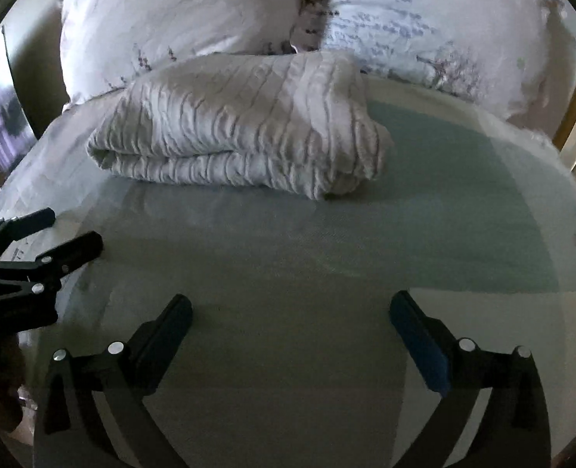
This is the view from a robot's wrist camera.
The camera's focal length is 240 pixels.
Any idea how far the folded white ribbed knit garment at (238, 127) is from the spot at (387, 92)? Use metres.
approx 0.22 m
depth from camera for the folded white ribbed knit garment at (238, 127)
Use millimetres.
Around 121 mm.
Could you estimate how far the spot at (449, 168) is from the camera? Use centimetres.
It's 16 cm away.
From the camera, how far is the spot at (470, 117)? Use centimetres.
Maybe 21 cm.
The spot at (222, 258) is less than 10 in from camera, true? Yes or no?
yes
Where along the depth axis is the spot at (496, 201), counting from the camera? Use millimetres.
About 141 mm.
